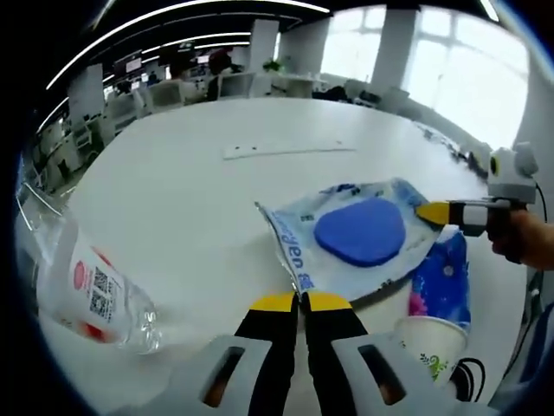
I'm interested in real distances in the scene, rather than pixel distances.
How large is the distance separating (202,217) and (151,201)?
100mm

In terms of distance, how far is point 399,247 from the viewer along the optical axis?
0.554ft

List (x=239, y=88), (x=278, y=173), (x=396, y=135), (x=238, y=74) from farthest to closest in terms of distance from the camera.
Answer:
(x=239, y=88) > (x=238, y=74) > (x=396, y=135) > (x=278, y=173)

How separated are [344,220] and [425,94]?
2659 mm

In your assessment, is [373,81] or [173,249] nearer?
[173,249]

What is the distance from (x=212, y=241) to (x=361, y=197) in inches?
6.99

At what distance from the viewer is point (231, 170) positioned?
273 mm

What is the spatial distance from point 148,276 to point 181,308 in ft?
0.177

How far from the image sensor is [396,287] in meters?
0.162

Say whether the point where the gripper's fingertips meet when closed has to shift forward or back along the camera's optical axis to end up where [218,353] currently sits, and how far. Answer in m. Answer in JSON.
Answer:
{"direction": "back", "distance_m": 0.075}

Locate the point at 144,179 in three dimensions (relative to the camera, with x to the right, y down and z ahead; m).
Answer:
(-0.260, -0.059, 0.237)

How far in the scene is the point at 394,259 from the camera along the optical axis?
0.162 metres

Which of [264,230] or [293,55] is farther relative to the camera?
[293,55]

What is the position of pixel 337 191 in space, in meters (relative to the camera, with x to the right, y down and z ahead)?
(0.050, -0.026, 0.209)

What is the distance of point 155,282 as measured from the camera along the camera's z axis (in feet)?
0.435

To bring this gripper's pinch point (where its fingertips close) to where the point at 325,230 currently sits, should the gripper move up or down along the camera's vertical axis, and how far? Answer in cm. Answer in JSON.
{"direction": "up", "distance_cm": 3.6}

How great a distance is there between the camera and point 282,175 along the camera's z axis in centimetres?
27.5

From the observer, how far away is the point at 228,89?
1572 mm

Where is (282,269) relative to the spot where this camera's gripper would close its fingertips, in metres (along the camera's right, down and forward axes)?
(-0.009, 0.002, 0.043)

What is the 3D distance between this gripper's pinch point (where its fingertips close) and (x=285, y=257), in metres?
0.020

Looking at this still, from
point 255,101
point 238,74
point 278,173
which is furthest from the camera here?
point 238,74

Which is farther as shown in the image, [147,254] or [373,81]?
[373,81]

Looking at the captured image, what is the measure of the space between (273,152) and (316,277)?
0.258m

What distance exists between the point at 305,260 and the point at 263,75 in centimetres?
342.3

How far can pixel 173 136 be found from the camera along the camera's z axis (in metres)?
0.365

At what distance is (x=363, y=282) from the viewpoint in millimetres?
135

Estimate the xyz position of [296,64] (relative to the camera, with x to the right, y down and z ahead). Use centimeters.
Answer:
(5.1, -402.2, 375.3)
